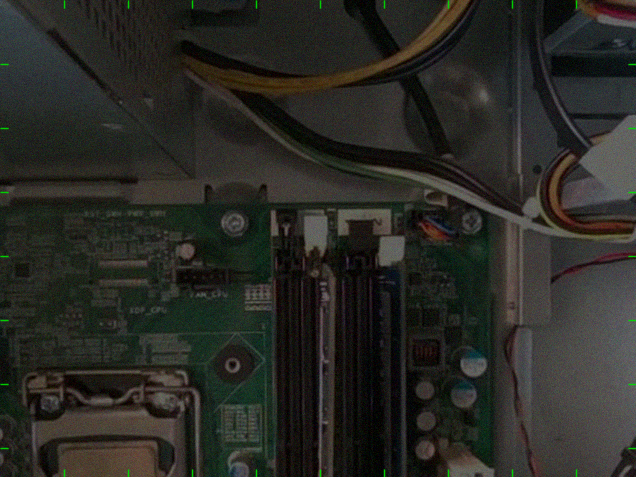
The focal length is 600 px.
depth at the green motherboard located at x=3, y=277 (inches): 7.0
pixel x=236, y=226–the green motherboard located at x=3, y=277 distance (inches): 2.9
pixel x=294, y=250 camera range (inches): 7.1
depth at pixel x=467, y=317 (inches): 7.4
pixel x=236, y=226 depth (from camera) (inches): 7.2
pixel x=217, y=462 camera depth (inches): 7.1
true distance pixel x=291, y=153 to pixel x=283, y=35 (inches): 1.5
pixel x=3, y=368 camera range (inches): 6.9
